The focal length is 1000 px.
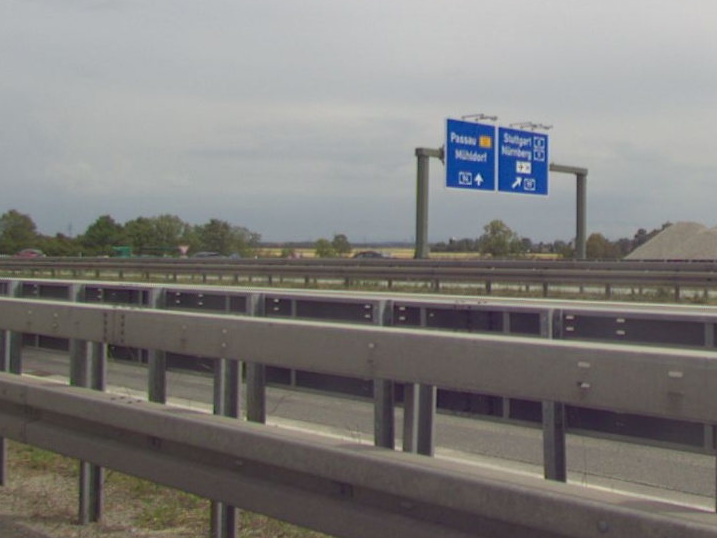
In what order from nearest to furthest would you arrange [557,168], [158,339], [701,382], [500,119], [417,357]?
[701,382]
[417,357]
[158,339]
[500,119]
[557,168]

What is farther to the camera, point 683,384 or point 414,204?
point 414,204

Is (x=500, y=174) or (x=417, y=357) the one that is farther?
(x=500, y=174)

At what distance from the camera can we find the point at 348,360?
13.2 m

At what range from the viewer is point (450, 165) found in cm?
5758

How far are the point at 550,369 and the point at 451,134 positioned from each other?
4723 centimetres

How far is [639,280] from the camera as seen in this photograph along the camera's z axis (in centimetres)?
2316

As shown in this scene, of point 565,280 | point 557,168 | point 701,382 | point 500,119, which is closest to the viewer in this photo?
point 701,382

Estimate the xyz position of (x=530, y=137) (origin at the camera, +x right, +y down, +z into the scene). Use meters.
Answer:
(11.03, -8.14, 62.47)

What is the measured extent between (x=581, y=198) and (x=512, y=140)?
8.54m

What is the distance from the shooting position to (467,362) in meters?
12.4

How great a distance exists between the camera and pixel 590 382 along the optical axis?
34.1 ft

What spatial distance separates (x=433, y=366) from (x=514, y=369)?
1.05 metres

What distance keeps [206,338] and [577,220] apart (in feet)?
175

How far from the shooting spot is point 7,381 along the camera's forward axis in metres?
11.7

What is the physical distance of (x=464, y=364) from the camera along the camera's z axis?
12342 mm

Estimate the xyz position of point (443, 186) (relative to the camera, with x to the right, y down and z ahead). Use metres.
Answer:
(5.01, -4.61, 57.24)

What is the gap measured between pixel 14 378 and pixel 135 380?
129cm

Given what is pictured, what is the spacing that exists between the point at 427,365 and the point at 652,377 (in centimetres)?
286

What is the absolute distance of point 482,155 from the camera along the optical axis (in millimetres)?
59536

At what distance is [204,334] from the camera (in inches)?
692

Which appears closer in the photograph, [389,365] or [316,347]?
[389,365]

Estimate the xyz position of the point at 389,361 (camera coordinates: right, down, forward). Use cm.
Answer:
(42, 112, 1267)
